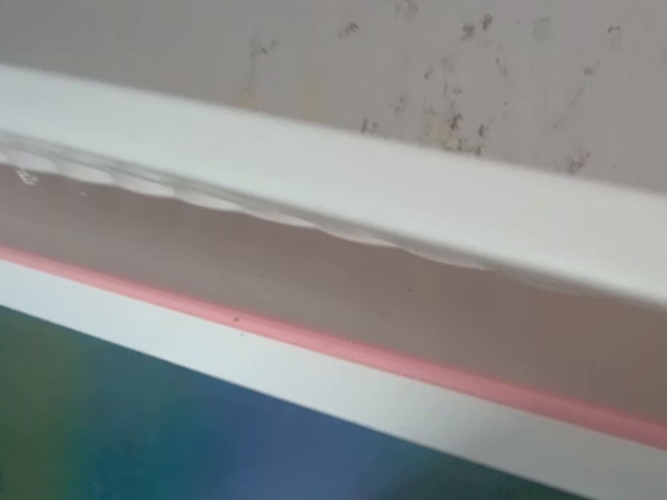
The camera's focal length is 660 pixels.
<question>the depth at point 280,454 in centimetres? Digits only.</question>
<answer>10.5</answer>
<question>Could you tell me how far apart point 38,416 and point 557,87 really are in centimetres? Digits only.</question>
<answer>10.8</answer>
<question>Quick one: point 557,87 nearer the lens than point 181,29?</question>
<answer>yes</answer>
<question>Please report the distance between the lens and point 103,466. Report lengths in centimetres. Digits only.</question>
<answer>12.4</answer>
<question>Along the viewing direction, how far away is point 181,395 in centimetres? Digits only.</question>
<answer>11.4</answer>
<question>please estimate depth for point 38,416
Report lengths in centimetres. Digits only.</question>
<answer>13.0</answer>
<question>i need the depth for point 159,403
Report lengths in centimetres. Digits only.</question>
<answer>11.7</answer>
